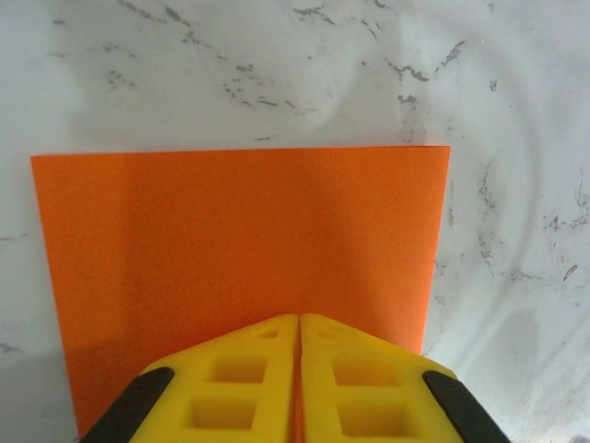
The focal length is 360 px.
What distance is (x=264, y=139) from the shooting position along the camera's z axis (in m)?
0.075

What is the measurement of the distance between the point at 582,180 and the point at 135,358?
196 mm

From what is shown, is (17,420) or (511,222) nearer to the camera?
(17,420)

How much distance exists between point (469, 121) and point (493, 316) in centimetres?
8.6

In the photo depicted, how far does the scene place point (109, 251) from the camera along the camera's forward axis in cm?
6.3

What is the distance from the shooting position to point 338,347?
0.233ft

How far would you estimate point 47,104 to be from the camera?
5.4 cm

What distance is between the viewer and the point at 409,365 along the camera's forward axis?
0.065m

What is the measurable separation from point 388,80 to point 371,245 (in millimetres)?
42

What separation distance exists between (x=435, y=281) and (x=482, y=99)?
6.0cm

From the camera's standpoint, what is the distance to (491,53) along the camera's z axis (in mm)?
109

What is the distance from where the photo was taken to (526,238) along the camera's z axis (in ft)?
0.491

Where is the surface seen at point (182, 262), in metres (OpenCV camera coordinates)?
(-0.022, 0.008, 0.071)

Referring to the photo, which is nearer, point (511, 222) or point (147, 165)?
point (147, 165)

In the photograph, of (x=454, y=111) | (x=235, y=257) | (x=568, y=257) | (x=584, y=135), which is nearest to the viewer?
(x=235, y=257)

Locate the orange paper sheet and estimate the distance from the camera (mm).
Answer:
(241, 239), 76 mm

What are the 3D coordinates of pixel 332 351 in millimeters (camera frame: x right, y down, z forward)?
(7, 25, 70)

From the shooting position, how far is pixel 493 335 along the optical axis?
15.4cm

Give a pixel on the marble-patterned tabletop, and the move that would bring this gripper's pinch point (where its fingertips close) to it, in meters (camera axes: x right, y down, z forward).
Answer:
[277, 65], offset (-0.004, -0.061, -0.022)
